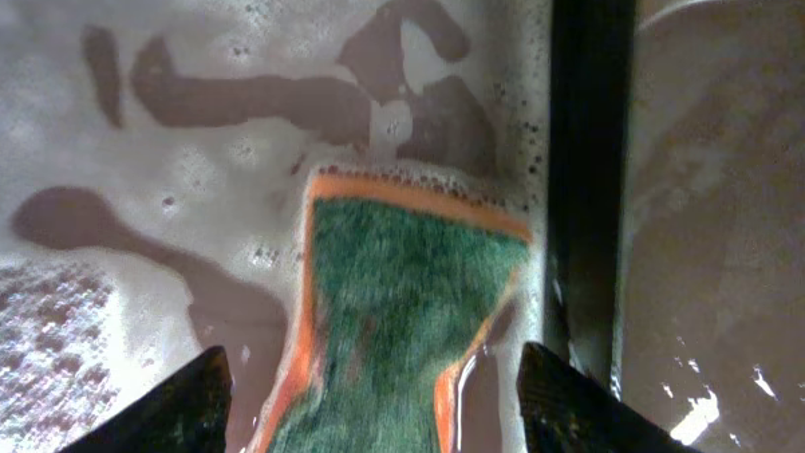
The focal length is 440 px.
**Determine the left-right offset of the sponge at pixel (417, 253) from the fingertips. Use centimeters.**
right by 1.0

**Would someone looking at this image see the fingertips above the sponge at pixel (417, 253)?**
no

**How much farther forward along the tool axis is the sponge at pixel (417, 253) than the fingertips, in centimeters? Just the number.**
2.0

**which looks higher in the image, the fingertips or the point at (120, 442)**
the fingertips

